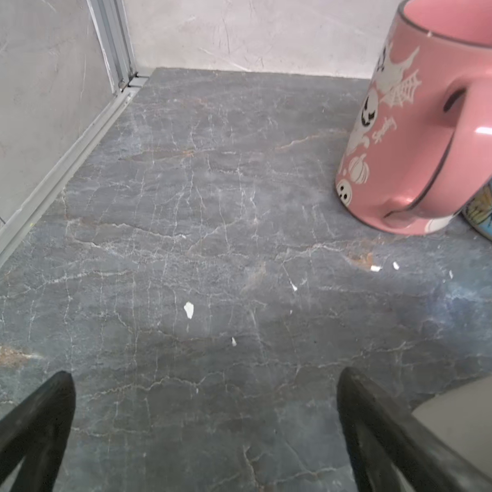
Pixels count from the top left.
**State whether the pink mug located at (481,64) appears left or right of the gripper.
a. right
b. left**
a. right

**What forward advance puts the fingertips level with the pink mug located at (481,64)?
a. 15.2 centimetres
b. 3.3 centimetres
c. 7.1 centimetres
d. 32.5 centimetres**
c. 7.1 centimetres

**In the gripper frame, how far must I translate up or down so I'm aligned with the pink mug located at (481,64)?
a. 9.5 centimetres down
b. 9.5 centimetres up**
b. 9.5 centimetres up

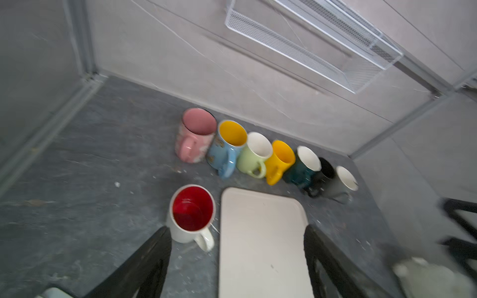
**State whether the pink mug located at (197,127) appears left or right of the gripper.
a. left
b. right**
a. left

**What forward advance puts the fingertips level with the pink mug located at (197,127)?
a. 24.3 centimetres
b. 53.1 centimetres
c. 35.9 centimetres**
c. 35.9 centimetres

